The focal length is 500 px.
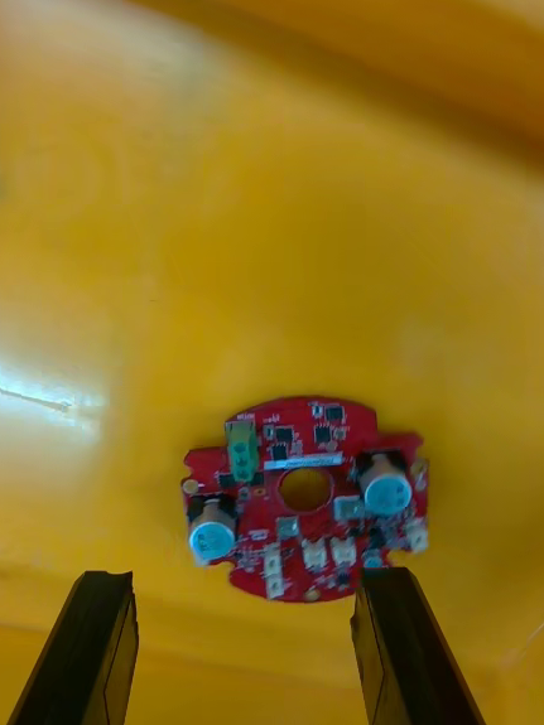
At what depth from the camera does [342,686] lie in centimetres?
26.1

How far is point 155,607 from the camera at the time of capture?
228mm

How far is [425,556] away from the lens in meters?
0.22

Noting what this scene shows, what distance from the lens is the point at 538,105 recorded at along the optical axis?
135 millimetres

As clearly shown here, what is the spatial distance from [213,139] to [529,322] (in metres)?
0.12

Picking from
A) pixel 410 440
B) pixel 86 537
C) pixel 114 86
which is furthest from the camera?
pixel 86 537

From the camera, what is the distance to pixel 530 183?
0.14 metres

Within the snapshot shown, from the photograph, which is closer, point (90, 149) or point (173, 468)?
point (90, 149)

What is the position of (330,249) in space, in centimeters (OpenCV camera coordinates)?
(1.8, -3.5, 15.1)

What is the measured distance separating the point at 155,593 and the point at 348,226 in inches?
7.08

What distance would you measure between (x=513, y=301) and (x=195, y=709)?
23.0cm

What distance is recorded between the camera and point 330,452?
180 millimetres

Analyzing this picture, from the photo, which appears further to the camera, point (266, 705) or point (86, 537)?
point (266, 705)

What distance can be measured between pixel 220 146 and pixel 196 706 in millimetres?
248

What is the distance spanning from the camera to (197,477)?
0.18 m

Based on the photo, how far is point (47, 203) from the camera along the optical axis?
0.464ft

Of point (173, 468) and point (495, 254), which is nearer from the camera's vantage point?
point (495, 254)

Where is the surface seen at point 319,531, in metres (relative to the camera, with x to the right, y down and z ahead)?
(0.018, 0.064, 0.191)

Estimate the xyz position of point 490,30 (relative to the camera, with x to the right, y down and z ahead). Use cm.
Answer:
(5.6, -8.5, 12.6)

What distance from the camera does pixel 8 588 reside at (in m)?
0.22

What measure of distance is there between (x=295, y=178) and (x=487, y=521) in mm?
159

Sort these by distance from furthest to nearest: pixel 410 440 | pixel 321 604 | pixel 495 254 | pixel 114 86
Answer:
1. pixel 321 604
2. pixel 410 440
3. pixel 495 254
4. pixel 114 86

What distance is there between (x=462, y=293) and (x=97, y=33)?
0.418 feet
